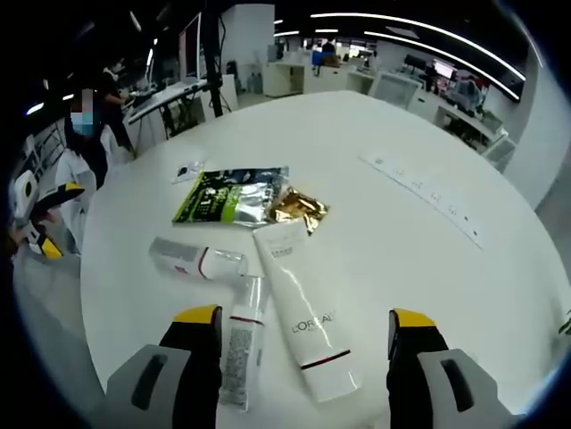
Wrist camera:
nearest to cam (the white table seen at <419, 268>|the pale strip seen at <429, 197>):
The white table
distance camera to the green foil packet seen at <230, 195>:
26 cm
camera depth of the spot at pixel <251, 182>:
27 cm
